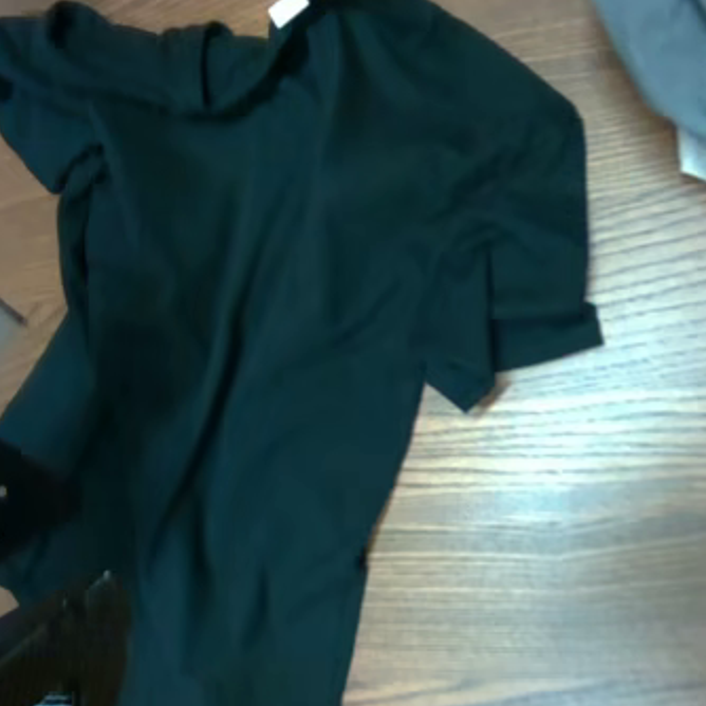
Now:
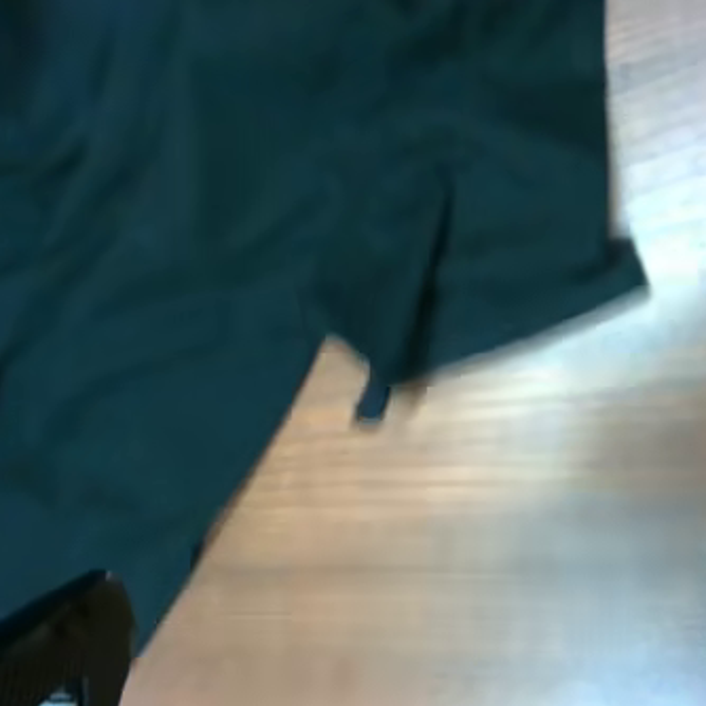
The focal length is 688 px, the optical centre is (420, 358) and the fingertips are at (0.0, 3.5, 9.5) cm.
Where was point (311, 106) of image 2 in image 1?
[397, 212]
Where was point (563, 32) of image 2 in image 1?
[561, 168]
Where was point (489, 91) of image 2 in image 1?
[514, 201]
